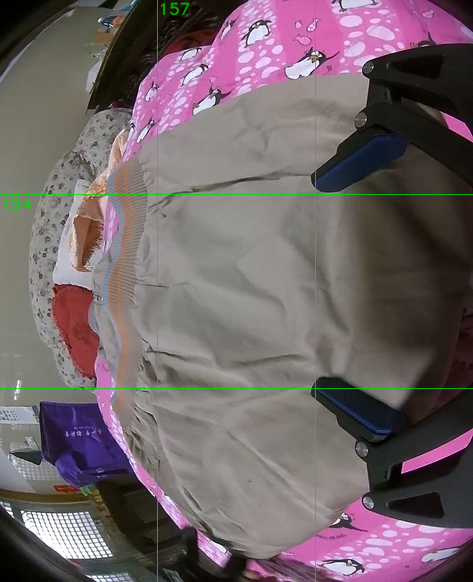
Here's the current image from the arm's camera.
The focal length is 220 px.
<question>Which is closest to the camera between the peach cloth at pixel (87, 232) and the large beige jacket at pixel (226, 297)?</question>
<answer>The large beige jacket.</answer>
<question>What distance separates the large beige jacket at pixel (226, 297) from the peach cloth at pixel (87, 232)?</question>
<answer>666mm.</answer>
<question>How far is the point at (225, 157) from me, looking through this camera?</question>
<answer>131mm.</answer>
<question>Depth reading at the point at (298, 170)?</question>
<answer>111mm.</answer>
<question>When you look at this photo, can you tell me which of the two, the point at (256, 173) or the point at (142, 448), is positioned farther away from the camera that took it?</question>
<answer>The point at (142, 448).</answer>
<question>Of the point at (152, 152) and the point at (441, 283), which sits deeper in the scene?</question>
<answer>The point at (152, 152).</answer>
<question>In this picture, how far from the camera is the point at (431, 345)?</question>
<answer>69mm.</answer>
